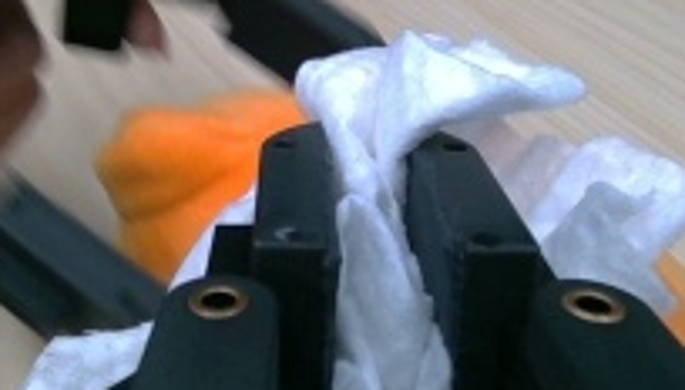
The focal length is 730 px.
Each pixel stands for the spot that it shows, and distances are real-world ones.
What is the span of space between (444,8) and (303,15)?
0.686ft

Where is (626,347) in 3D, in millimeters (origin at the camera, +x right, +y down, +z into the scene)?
(24, 13, 65)

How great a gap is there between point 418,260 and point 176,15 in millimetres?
295

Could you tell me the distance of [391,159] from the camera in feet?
0.312

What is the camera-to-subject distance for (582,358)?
6.3 centimetres

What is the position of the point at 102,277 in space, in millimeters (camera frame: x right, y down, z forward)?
(-40, 13, 119)

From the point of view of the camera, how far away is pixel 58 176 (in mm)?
277

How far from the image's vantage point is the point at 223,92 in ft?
1.030

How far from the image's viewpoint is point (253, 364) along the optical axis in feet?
0.203

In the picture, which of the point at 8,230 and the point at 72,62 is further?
the point at 72,62

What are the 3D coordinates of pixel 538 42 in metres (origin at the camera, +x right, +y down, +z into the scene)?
(0.091, -0.071, 0.341)

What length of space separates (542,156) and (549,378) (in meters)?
0.052

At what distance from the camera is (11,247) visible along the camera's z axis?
0.118 meters

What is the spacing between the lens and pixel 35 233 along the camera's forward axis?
4.66 inches

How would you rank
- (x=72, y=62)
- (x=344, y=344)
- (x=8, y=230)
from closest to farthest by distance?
(x=344, y=344)
(x=8, y=230)
(x=72, y=62)

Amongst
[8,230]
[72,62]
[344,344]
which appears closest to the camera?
[344,344]

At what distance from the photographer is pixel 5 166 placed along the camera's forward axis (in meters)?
0.274

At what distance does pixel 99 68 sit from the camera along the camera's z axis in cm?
32.2

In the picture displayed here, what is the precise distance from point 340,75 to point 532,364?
0.060 m

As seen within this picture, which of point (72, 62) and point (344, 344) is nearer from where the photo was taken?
point (344, 344)

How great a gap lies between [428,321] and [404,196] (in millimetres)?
17
